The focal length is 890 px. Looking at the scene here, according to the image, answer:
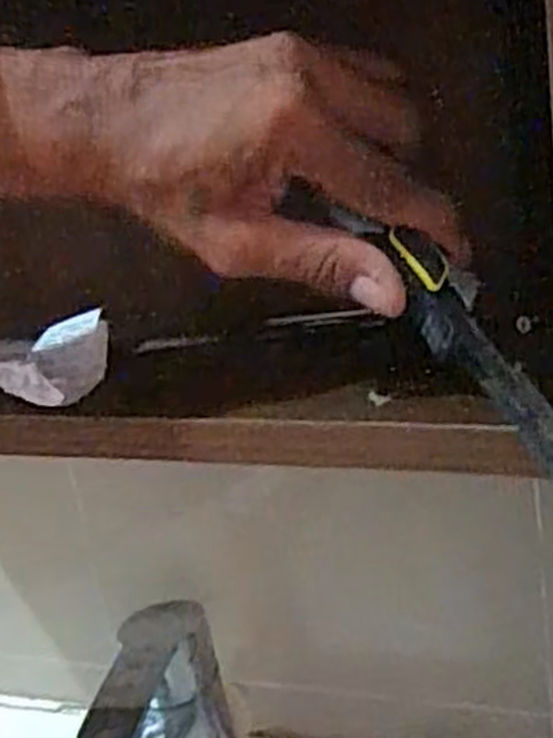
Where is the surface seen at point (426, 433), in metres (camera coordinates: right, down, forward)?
(0.057, 0.024, 0.336)

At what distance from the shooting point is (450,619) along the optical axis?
1.908 feet

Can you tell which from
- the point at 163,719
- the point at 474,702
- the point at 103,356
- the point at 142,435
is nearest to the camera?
the point at 142,435

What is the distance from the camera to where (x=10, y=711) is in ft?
2.270

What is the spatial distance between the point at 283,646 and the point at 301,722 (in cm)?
4.8

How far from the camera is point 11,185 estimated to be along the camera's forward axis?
348 mm

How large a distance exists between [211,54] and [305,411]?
0.472ft

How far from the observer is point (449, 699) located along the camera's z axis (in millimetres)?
570

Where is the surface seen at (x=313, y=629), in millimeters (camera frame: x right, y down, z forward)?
(26, 170, 609)

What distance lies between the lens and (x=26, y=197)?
0.353 m

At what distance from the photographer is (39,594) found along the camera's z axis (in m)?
0.665

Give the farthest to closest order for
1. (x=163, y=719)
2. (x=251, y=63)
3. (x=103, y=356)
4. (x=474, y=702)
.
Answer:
(x=474, y=702) > (x=163, y=719) > (x=103, y=356) > (x=251, y=63)

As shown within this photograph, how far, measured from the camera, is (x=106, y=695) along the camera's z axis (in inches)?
18.86

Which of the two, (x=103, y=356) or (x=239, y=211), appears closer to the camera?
(x=239, y=211)

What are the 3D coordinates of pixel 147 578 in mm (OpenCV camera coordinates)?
(-87, 142, 644)

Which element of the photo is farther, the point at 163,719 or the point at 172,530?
the point at 172,530

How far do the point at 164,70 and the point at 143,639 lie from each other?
317mm

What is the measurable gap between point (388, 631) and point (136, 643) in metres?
0.171

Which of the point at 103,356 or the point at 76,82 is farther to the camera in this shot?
the point at 103,356

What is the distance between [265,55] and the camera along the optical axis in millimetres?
313

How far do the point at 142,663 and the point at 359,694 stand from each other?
0.165 metres

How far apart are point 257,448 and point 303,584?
27.6 cm

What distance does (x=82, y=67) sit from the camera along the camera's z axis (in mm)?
336
